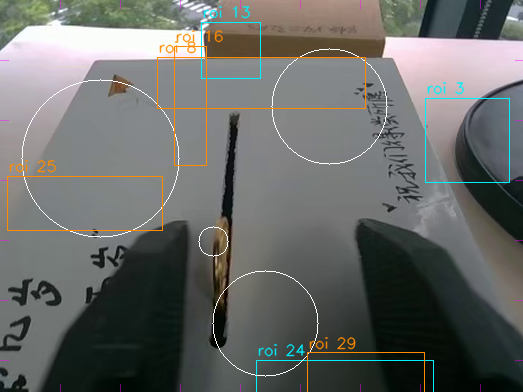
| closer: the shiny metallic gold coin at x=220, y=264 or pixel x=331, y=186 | The shiny metallic gold coin at x=220, y=264 |
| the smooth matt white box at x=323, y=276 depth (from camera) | 105 millimeters |
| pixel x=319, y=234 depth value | 115 millimeters |
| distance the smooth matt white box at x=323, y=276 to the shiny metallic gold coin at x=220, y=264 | 24 millimeters |
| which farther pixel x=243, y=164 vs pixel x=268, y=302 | Pixel x=243, y=164 |
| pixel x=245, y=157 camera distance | 138 millimeters |
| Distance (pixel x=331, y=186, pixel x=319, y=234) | 19 millimeters |
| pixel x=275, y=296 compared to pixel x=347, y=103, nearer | Pixel x=275, y=296 |
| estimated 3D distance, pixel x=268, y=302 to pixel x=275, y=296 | 2 millimeters |
